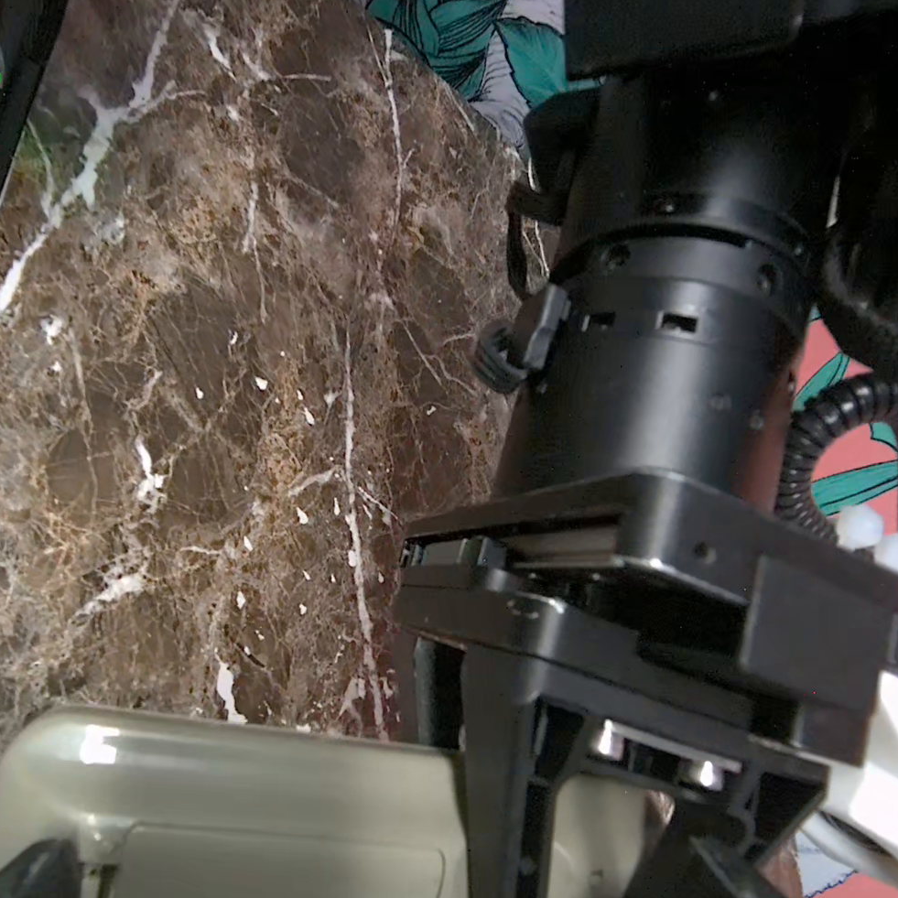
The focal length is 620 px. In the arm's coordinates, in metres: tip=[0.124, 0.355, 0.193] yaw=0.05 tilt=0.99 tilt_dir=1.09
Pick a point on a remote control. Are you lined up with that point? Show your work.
Remote control: at (261, 868)
Where the gripper would land, going straight down: (317, 865)
Error right in the image: about -0.009 m
Error up in the image: about -0.001 m
Image right, in the arm's axes = (cos(yaw), sin(yaw)) = (cos(0.05), sin(0.05)) = (0.999, 0.050)
Image up, in the arm's axes = (-sin(yaw), cos(yaw)) = (-0.050, 0.999)
Move = error right * image right + error up * image up = -0.009 * (0.999, 0.050) + (-0.001) * (-0.050, 0.999) = (-0.009, -0.001) m
Target = tip + move = (0.124, 0.355) + (-0.009, -0.001) = (0.115, 0.354) m
Length of the move = sqrt((-0.009)^2 + (-0.001)^2) = 0.009 m
Lined up (within 0.02 m)? 0.009 < 0.02, so yes
